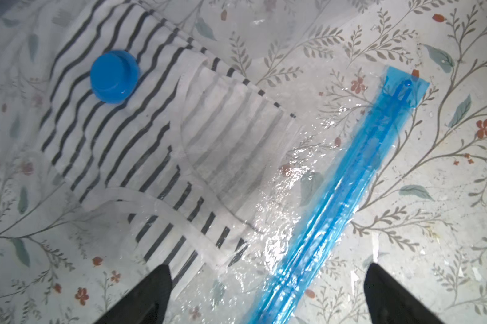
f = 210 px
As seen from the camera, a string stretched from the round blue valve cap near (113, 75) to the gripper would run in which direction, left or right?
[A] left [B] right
B
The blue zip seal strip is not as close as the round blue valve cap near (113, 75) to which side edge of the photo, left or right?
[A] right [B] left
B
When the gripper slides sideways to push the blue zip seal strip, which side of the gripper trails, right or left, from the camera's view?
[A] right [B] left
B
